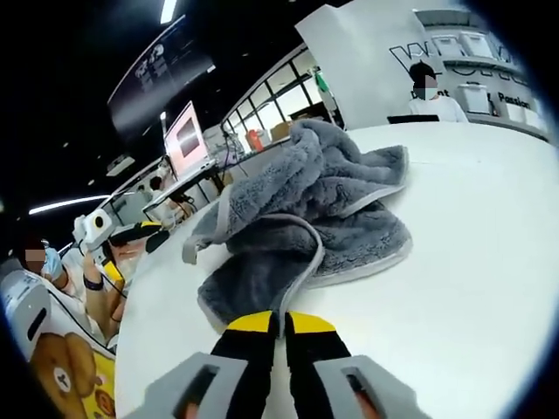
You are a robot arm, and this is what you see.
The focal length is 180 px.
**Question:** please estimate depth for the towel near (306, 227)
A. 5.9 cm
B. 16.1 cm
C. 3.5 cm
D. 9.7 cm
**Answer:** B. 16.1 cm

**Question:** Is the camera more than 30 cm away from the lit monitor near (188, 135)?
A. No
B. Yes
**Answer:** B. Yes

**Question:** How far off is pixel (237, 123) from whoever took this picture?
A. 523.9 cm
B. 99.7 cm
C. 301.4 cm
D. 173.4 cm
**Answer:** A. 523.9 cm

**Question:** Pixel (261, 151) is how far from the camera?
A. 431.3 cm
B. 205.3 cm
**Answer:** B. 205.3 cm

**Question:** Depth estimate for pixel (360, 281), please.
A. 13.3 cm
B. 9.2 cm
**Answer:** A. 13.3 cm

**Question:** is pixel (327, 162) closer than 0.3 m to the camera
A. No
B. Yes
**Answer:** B. Yes

